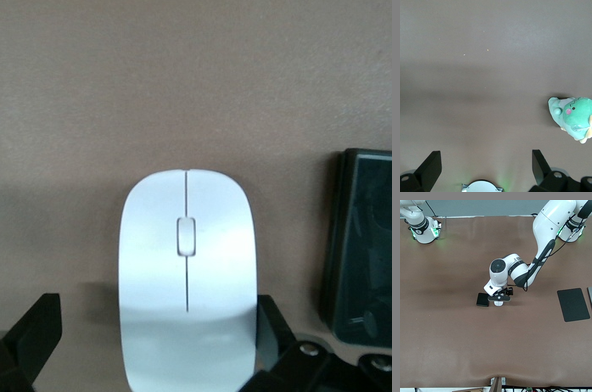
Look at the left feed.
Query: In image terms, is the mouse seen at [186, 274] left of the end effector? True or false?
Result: False.
